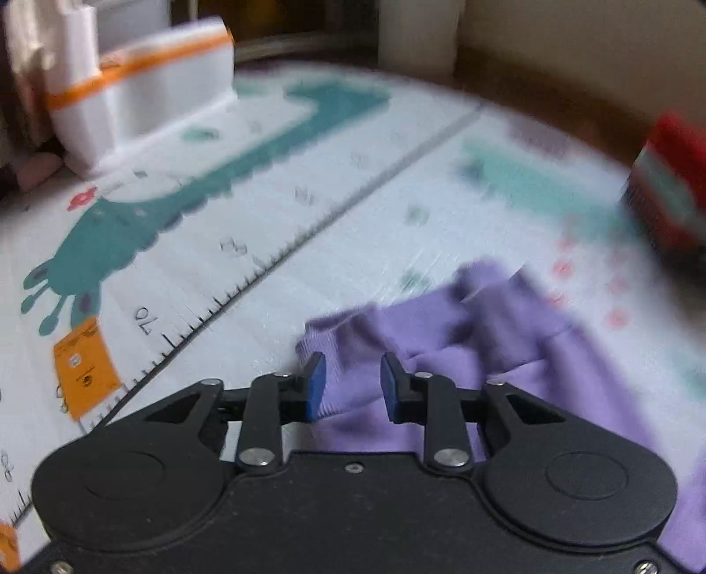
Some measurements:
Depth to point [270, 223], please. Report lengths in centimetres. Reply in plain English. Point [270, 223] is at a depth of 30.4 cm.
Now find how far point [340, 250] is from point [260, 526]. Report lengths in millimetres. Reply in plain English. The straight-line distance between point [260, 526] and point [340, 250] is 253 mm.
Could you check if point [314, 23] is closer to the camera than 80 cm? no
